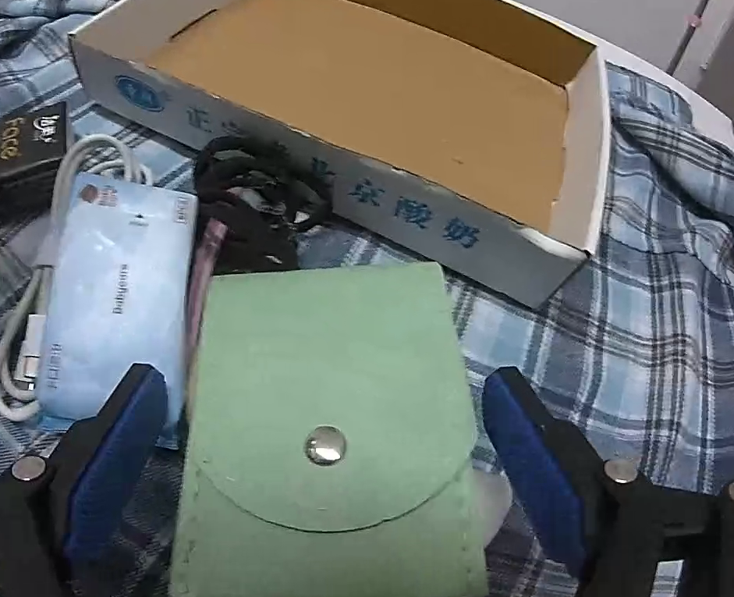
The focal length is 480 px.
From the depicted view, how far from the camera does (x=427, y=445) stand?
109mm

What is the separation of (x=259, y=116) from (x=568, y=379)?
15.1cm

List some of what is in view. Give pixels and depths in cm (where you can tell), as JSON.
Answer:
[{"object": "light blue tissue pack", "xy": [111, 284], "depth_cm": 12.1}, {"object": "empty white cardboard box", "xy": [579, 190], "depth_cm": 19.1}, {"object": "plaid cloth", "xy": [712, 268], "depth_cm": 21.7}, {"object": "white cable", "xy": [25, 346]}, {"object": "green felt pouch", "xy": [330, 424], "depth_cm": 11.2}]

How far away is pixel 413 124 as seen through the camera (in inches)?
8.97

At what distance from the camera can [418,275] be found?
0.454 ft

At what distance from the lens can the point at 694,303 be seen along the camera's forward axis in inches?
7.59

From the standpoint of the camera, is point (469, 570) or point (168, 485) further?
point (168, 485)

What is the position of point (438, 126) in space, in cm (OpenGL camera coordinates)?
(3.8, 8.6, -23.1)

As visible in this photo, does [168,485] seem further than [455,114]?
No

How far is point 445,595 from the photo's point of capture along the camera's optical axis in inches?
3.55

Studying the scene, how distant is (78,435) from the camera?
0.250ft

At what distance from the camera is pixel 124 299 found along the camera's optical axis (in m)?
0.122

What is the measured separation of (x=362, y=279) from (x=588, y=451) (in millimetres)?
79

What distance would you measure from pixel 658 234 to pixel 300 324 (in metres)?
0.210

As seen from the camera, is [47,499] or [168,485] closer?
[47,499]

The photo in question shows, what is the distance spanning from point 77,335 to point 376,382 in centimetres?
8.1

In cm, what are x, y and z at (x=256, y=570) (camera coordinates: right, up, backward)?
(-2.2, -6.1, -9.2)

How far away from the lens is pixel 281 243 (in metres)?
0.162
